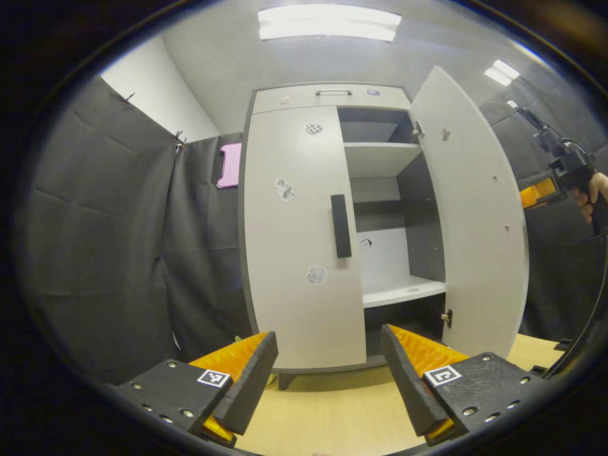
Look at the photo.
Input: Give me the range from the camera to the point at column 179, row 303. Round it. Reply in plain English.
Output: I'd say 88 cm.
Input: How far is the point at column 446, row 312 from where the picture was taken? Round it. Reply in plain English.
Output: Its depth is about 42 cm.
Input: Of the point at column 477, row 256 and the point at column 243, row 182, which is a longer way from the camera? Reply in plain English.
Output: The point at column 243, row 182, it's more distant.
